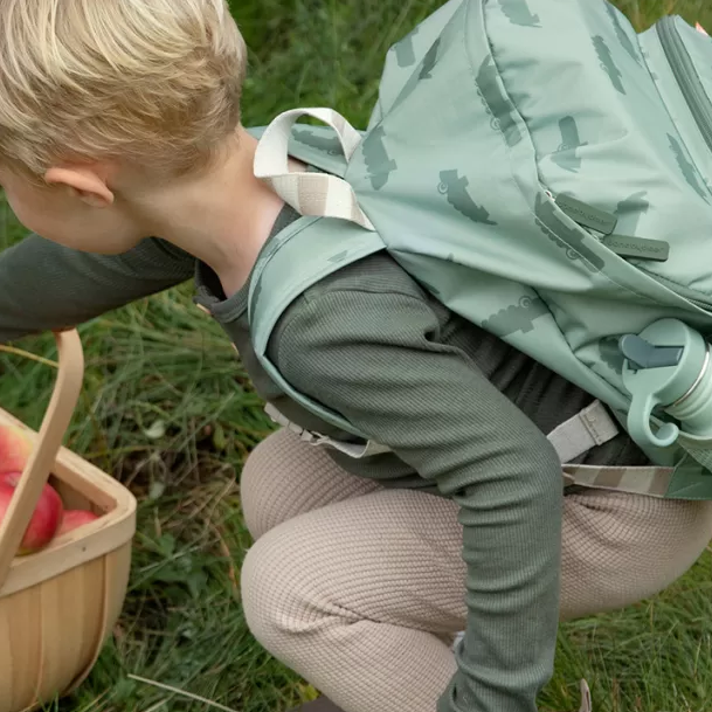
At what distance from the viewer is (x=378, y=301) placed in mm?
1563

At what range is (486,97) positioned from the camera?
1.56 metres

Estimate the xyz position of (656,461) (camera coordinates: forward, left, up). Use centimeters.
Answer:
(173, -36, -13)

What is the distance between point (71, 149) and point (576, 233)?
0.56 metres

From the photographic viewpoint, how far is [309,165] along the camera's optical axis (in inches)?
69.3

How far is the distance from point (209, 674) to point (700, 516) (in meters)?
0.90

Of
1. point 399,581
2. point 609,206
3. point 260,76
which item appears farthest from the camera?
point 260,76

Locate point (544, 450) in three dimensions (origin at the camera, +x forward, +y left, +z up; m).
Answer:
(1.58, -0.21, -0.10)

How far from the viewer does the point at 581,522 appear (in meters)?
1.79

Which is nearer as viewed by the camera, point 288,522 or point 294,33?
point 288,522

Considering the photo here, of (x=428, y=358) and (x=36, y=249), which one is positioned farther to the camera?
(x=36, y=249)

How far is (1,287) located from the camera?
2.05m

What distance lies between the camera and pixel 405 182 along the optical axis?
161 cm

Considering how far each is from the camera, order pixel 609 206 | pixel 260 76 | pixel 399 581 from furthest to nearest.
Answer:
pixel 260 76 > pixel 399 581 > pixel 609 206

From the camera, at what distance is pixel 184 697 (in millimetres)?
2338

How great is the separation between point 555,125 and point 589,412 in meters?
0.36

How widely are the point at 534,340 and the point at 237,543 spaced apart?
1093 mm

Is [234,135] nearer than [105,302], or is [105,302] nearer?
[234,135]

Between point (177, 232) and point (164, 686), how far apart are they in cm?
91

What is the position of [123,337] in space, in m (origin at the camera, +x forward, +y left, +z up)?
(2.89, 0.46, 0.04)

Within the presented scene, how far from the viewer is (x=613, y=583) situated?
1836mm

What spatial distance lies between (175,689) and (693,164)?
123 cm

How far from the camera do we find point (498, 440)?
154 cm
